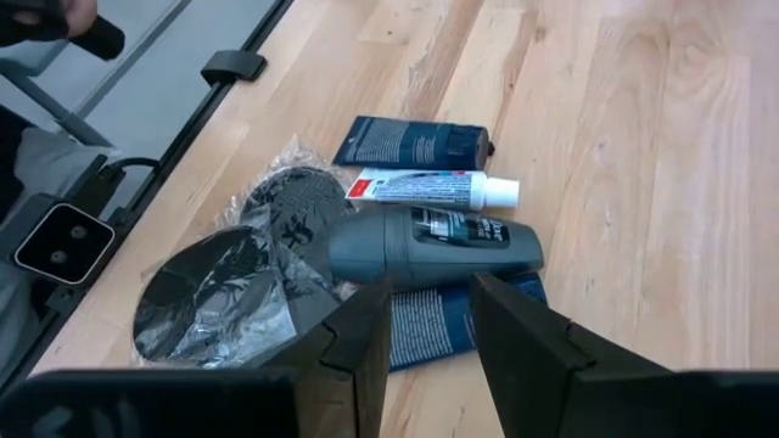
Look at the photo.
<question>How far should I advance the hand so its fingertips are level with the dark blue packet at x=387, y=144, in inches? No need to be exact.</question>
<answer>6 inches.</answer>
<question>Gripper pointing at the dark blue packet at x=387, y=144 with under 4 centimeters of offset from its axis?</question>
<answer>Yes.</answer>
